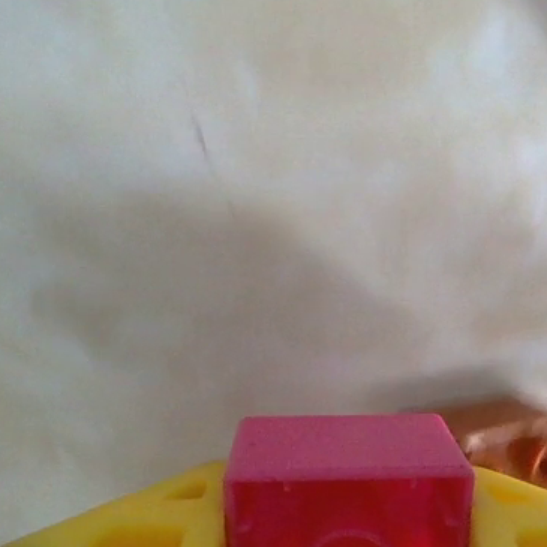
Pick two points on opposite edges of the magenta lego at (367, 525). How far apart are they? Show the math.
Physical size ≈ 3.0 cm
Edges: (227, 525), (468, 525)
Size in the image = 468 − 227 = 241 px
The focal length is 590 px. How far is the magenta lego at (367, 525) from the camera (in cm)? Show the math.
Depth = focal length × physical size / size in the image = 590 × 3.0 / 241 = 7.3 cm
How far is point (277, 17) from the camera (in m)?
0.121
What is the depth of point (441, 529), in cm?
7.2
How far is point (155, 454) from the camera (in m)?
0.120
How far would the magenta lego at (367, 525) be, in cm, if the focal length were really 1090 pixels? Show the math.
Depth = focal length × physical size / size in the image = 1090 × 3.0 / 241 = 13.6 cm
